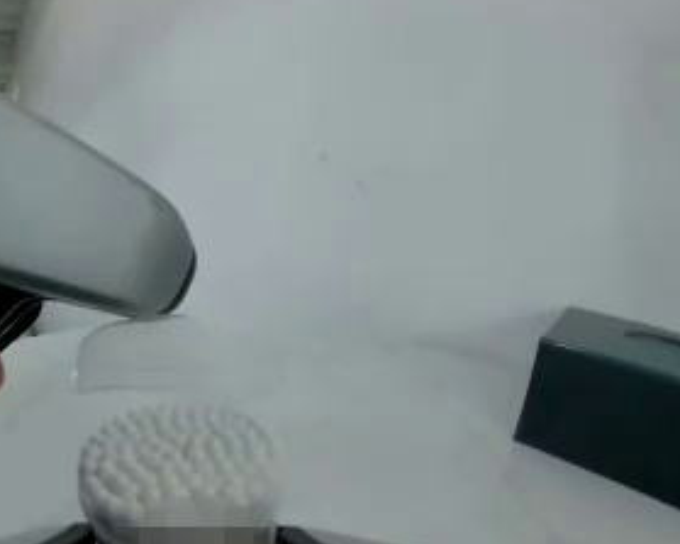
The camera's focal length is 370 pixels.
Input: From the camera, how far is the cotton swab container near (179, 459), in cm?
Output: 8.2 centimeters.
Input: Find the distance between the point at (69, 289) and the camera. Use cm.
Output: It's about 4.9 centimeters away.
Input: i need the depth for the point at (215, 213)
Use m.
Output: Close to 0.640 meters.
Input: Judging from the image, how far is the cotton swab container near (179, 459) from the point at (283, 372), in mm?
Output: Around 261 millimeters.
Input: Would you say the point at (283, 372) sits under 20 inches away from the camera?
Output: Yep
